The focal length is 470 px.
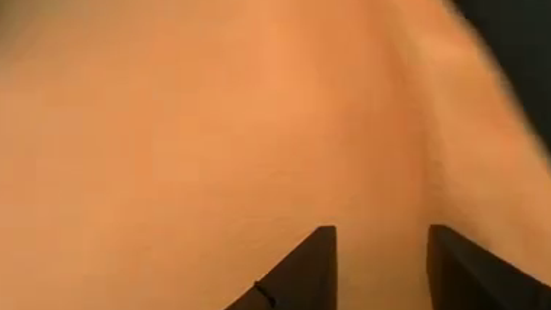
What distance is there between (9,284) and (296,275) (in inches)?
3.35

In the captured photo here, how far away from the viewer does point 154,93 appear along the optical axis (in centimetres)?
14.5

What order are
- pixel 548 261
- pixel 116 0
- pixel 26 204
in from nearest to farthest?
1. pixel 548 261
2. pixel 26 204
3. pixel 116 0

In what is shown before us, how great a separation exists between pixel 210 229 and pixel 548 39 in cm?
12.3

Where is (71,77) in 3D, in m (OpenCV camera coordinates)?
(-0.060, -0.023, 0.150)

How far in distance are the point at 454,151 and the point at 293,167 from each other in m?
0.046

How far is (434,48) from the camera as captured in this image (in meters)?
0.142

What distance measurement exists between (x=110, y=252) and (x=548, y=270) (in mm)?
113

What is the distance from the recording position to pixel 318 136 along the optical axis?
13.4cm

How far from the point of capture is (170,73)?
5.83 inches

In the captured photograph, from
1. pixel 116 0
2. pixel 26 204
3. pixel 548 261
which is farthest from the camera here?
pixel 116 0

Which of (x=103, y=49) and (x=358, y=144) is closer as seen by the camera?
(x=358, y=144)

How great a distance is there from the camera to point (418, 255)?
0.391 ft

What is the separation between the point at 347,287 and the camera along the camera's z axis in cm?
11.8

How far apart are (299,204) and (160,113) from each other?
1.93 inches

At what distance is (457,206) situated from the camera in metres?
0.121

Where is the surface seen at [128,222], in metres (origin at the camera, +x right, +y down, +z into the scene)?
(-0.038, 0.018, 0.129)

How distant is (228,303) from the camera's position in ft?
0.386

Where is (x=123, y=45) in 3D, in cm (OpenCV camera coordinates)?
(-4.6, -3.4, 15.4)

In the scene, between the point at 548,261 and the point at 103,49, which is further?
the point at 103,49

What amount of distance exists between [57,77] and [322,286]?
4.43 inches

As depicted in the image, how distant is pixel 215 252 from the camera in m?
0.123
